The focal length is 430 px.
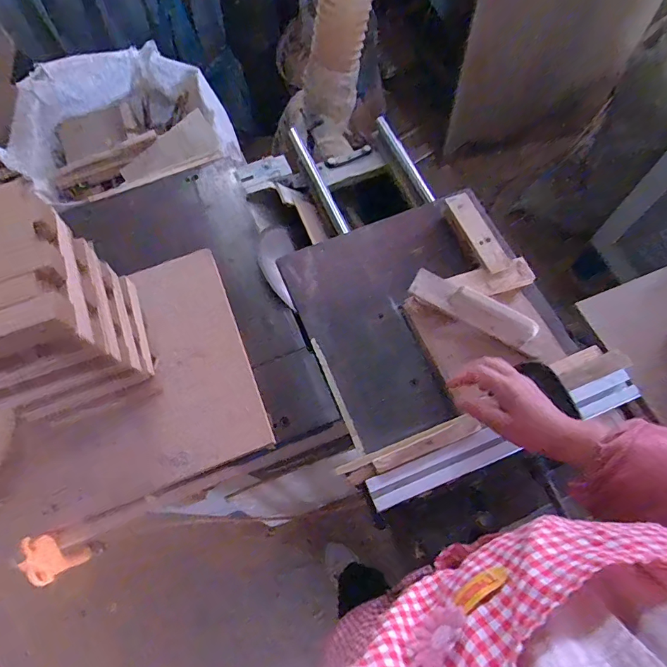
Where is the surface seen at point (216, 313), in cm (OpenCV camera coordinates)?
(-17.8, -2.9, 65.0)

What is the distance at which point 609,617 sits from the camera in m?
0.216

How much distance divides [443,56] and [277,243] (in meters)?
1.105

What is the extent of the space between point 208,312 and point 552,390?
486mm

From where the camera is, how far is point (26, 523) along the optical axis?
21.07 inches

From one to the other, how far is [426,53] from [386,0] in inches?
8.94

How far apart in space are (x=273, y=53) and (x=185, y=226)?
3.967 ft

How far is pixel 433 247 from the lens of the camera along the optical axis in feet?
2.254

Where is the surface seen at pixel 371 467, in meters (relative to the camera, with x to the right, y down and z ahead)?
(0.047, 0.167, 0.526)

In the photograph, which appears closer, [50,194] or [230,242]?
[230,242]

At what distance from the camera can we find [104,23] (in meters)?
1.412

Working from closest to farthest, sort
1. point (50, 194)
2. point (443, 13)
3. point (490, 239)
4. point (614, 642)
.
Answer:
point (614, 642), point (490, 239), point (50, 194), point (443, 13)

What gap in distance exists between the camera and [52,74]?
0.841 meters

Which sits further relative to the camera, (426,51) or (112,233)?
(426,51)

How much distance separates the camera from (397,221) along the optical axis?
71.1 cm

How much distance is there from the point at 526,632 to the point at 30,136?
106.6cm

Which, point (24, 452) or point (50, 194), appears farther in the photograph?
point (50, 194)

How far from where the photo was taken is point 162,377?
60.1cm

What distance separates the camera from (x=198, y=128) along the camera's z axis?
830 mm

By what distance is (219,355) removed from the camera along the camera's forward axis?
62.2cm

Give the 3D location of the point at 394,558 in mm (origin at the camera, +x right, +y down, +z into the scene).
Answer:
(158, 585, 1085)

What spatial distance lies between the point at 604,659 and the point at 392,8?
70.67 inches

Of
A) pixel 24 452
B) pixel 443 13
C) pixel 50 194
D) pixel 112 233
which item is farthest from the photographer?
pixel 443 13
